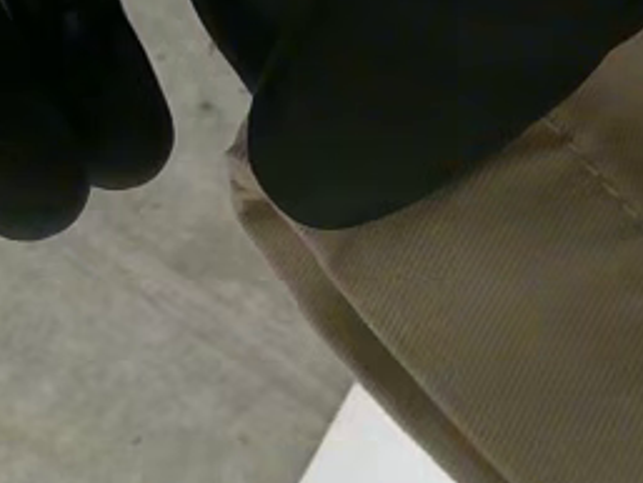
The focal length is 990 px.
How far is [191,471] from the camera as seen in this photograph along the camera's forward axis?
518 millimetres

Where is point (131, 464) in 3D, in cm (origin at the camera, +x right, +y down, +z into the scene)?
(-10.0, 11.7, 50.6)

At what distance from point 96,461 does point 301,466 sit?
11.3 cm

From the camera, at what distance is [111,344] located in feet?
1.682

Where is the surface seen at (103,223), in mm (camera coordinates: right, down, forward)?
(-118, -10, 521)

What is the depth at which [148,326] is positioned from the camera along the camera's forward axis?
52.2 centimetres

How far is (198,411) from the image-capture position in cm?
52.5

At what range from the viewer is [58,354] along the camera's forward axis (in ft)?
1.644

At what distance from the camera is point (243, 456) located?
1.740 feet

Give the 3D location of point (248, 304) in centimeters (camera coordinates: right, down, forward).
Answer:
(-4.1, 3.5, 54.5)

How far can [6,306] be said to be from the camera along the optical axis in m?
0.494

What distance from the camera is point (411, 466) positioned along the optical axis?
0.429 meters

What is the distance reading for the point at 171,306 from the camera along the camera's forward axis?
528mm
